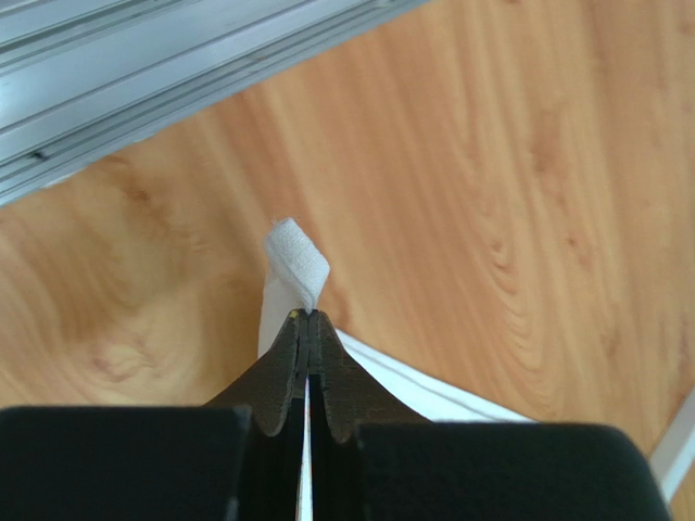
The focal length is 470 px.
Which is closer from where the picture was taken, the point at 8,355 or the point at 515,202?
the point at 8,355

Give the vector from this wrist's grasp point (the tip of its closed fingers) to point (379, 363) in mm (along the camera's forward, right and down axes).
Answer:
(96, 29, 34)

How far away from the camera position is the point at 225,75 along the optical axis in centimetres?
18.9

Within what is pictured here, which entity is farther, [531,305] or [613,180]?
[613,180]

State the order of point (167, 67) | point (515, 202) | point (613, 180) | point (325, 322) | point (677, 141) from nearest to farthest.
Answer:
point (325, 322) → point (167, 67) → point (515, 202) → point (613, 180) → point (677, 141)

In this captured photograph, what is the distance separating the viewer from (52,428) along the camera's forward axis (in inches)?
1.21

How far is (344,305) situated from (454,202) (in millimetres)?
86

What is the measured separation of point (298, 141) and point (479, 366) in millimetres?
181

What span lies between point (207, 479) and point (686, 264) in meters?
0.517

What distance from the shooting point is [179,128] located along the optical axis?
17.1cm

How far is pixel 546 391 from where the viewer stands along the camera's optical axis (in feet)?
1.121

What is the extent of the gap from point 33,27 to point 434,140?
18.1 cm

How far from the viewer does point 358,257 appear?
22.8 cm

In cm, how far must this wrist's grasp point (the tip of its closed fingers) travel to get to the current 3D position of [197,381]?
7.1

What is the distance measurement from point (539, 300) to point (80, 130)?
0.282 m

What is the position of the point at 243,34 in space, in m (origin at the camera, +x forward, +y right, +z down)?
(0.198, -0.045, -0.097)

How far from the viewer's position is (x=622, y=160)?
0.353 metres

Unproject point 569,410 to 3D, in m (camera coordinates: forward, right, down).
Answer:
(0.364, 0.166, 0.114)

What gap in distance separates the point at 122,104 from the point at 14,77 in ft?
0.121

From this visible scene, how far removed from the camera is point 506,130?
27.6 cm

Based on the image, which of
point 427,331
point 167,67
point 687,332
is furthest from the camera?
point 687,332

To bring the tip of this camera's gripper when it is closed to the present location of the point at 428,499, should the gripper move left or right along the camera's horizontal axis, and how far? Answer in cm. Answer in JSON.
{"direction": "right", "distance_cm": 1.8}

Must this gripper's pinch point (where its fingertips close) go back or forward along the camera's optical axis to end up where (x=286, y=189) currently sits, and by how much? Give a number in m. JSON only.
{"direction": "forward", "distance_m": 0.051}

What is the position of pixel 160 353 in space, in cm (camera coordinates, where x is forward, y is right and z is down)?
(17.9, -7.4, 3.7)

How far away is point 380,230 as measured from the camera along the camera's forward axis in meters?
0.233

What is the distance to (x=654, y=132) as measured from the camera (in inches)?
14.71

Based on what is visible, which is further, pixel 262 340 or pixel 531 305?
pixel 531 305
